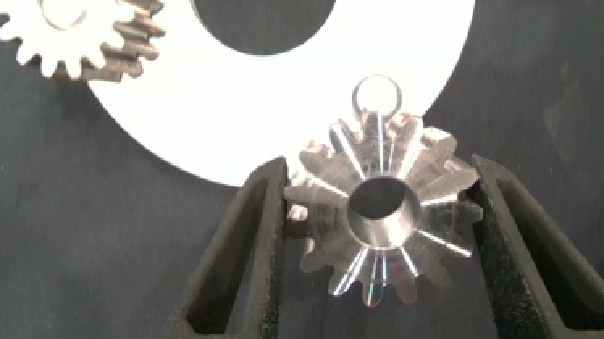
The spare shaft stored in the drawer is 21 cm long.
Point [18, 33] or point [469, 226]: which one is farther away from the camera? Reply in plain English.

Looks like point [18, 33].

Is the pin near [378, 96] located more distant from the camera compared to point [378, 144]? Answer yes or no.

Yes.

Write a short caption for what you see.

Gripper holding a metal gear over a ring-shaped plate

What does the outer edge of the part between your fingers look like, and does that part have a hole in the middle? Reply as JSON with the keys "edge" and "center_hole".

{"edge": "toothed", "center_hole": true}

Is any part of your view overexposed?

Yes, the pale ring-shaped plate is washed out to nearly plain white.

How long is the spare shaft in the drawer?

The spare shaft is 21 cm long.

